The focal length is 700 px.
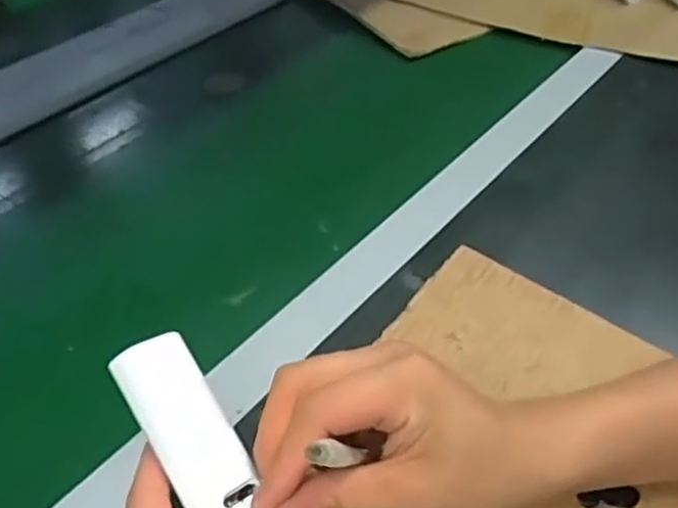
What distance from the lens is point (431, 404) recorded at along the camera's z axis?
28.0 centimetres

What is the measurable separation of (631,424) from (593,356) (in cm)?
10.7

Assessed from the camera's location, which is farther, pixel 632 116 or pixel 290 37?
pixel 290 37

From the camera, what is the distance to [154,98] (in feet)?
2.000

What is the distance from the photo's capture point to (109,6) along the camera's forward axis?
95.5 cm

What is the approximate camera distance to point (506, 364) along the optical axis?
16.53 inches

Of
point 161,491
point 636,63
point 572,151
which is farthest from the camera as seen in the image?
point 636,63

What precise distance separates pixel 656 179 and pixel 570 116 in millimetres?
96

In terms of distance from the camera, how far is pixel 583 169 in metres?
0.576

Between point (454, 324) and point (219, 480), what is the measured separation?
0.193 meters

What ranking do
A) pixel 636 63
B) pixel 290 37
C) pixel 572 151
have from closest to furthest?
pixel 572 151
pixel 636 63
pixel 290 37

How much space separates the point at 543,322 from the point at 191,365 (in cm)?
23.2

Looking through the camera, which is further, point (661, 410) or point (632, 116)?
point (632, 116)

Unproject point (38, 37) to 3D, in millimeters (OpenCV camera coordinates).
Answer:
(-334, -244, 800)

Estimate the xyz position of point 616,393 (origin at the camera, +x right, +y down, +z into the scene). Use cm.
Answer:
(13.5, 6.7, 33.1)

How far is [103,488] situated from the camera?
36.7 centimetres

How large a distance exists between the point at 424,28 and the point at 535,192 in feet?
0.825

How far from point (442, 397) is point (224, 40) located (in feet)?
1.693

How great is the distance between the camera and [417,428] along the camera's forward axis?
28.1cm

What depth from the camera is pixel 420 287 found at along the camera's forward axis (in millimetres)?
460

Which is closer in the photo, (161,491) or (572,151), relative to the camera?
(161,491)

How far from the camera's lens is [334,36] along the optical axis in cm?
72.2

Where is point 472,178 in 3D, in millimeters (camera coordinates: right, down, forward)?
(105, -60, 536)
